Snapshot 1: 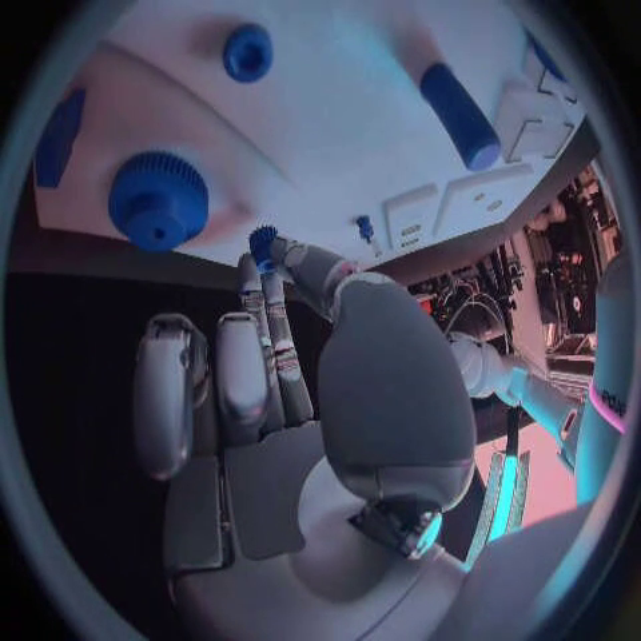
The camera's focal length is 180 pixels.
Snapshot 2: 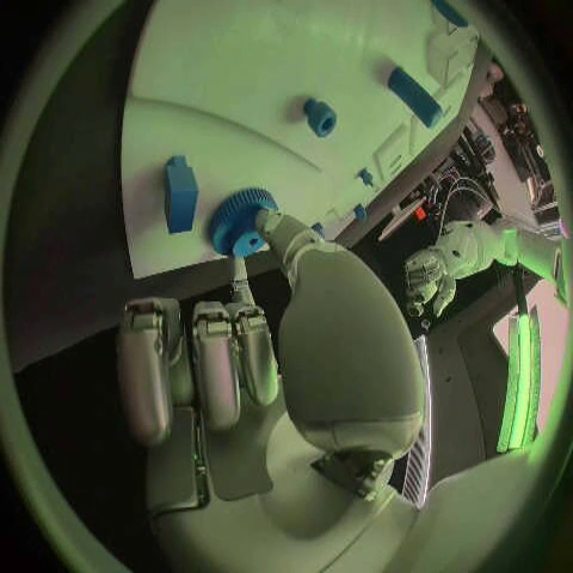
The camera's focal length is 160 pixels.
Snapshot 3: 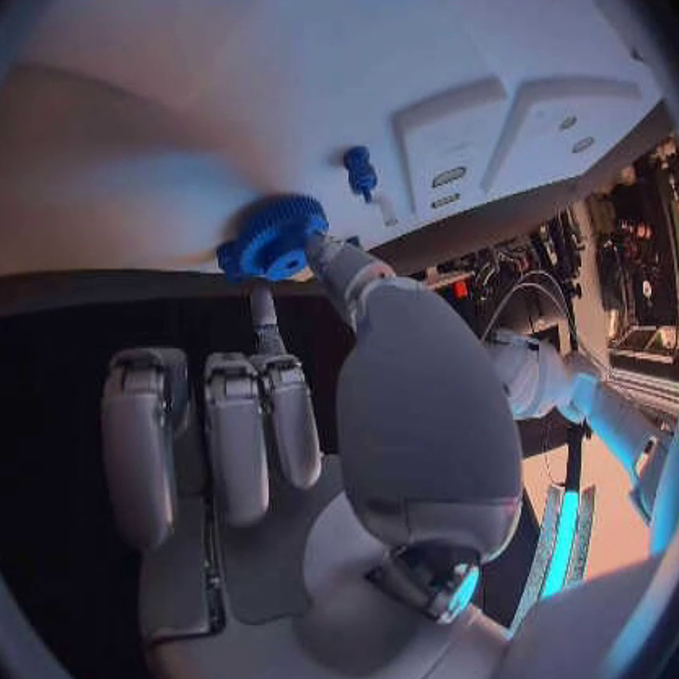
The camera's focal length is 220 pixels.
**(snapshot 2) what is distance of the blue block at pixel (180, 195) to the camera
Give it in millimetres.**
54 millimetres

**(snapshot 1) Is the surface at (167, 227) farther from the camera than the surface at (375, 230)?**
no

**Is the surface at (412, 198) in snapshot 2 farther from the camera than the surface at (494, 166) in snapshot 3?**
yes

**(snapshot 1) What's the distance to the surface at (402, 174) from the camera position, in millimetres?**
107 millimetres

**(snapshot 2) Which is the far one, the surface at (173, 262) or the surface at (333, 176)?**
the surface at (333, 176)

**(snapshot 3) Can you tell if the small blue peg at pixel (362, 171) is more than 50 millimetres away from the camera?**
yes

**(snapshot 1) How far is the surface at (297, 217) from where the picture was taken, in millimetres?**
139 millimetres

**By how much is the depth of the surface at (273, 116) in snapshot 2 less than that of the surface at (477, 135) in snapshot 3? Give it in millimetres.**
21 millimetres

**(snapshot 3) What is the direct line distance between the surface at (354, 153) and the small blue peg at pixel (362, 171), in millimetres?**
8 millimetres

